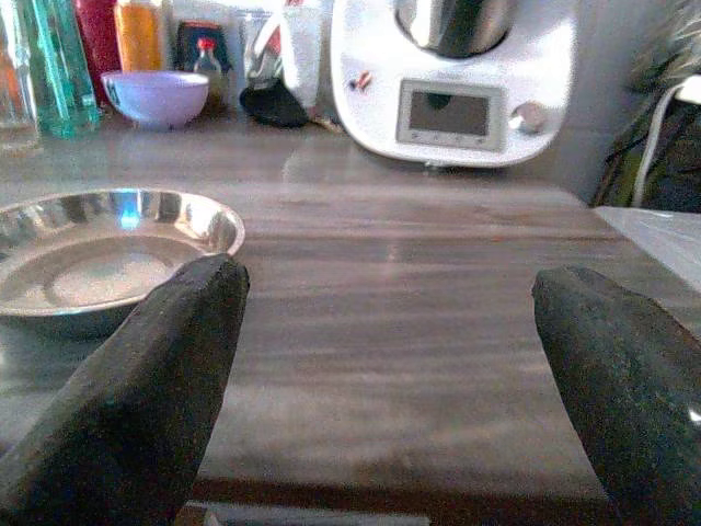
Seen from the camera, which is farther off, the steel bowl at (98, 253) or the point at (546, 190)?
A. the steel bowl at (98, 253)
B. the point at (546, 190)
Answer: B
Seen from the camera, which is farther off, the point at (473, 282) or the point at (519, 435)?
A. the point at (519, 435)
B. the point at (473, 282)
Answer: B
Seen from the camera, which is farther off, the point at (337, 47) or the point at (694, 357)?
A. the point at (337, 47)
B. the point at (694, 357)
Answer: A
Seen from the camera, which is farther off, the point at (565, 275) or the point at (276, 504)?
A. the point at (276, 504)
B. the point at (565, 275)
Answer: A
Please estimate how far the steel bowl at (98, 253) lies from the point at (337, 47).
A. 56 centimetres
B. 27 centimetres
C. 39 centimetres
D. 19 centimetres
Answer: C
